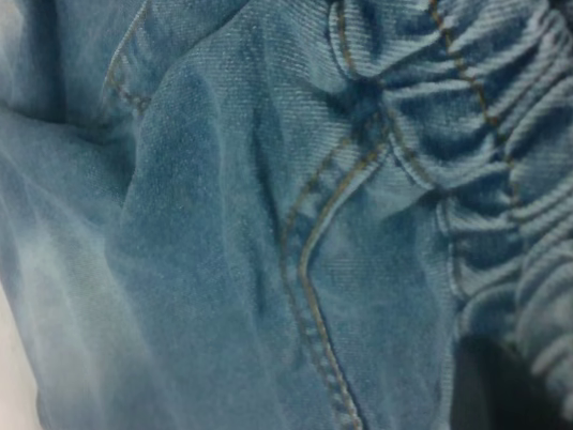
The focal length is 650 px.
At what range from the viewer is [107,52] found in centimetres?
26.7

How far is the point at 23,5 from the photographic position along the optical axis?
29.5 centimetres

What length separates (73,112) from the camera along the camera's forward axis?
30.4 cm

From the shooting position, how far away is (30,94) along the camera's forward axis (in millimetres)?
310

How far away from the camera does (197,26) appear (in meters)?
0.198

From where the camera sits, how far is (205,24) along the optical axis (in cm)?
19.6

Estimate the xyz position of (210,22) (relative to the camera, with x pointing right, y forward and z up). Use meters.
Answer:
(-0.023, 0.194, 0.058)

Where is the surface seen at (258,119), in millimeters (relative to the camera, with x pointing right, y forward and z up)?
(-7, 160, 24)

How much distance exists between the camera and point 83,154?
0.915 feet

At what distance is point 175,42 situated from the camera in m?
0.209

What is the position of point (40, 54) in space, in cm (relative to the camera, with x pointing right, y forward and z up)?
(-11.4, 30.0, 7.5)

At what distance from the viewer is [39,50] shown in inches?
11.77
